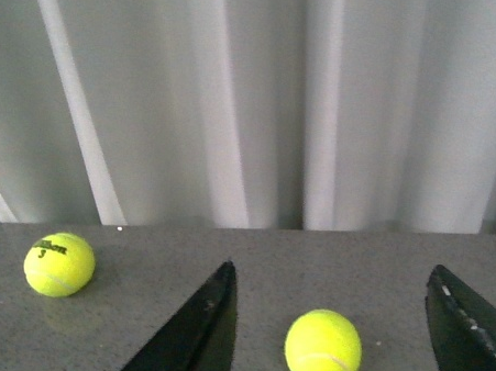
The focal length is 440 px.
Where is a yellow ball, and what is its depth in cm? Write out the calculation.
Location: (321, 349)
Edges: (284, 350), (362, 350)
Apparent span = 362 - 284 = 78 px
Actual span: about 6.7 cm
Distance from the camera = focal length * actual span / apparent span = 440 * 6.7 / 78 = 37.8 cm
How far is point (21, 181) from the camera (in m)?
0.571
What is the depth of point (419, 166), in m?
0.560
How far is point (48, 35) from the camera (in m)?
0.447
